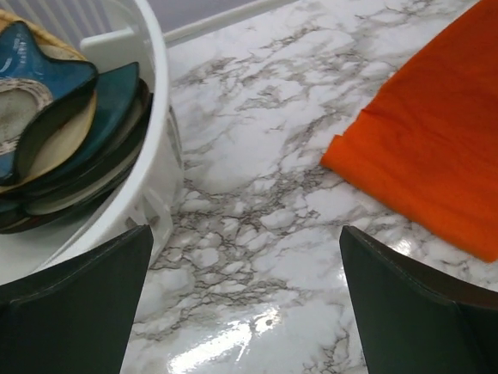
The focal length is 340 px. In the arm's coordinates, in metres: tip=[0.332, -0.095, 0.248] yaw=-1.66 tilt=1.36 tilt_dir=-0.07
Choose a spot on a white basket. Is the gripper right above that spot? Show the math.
White basket: pixel (106, 19)
Where the gripper would land: (270, 311)
Error right in the picture ≈ -0.189 m
Error up in the picture ≈ 0.320 m
Picture right, in the arm's axes = (cos(yaw), sin(yaw)) = (cos(-1.66), sin(-1.66)) = (-0.089, -0.996)
Picture up, in the arm's axes = (-sin(yaw), cos(yaw)) = (0.996, -0.089)
Move = error right × picture right + error up × picture up = -0.189 × (-0.089, -0.996) + 0.320 × (0.996, -0.089) = (0.336, 0.160) m
Target = tip + move = (0.332, -0.095) + (0.336, 0.160) = (0.668, 0.065) m
Length of the move = √(0.336² + 0.160²) = 0.372 m
Lined up (within 0.02 m)? 0.372 ≥ 0.02, so no
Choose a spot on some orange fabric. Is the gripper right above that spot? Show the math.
Orange fabric: pixel (440, 146)
Where the gripper would land: (270, 311)
Error right in the picture ≈ 0.207 m
Error up in the picture ≈ 0.181 m
Picture right, in the arm's axes = (cos(yaw), sin(yaw)) = (cos(-1.66), sin(-1.66)) = (-0.089, -0.996)
Picture up, in the arm's axes = (-sin(yaw), cos(yaw)) = (0.996, -0.089)
Move = error right × picture right + error up × picture up = 0.207 × (-0.089, -0.996) + 0.181 × (0.996, -0.089) = (0.162, -0.222) m
Target = tip + move = (0.332, -0.095) + (0.162, -0.222) = (0.494, -0.317) m
Length of the move = √(0.162² + (-0.222)²) = 0.275 m
Lined up (within 0.02 m)? 0.275 ≥ 0.02, so no
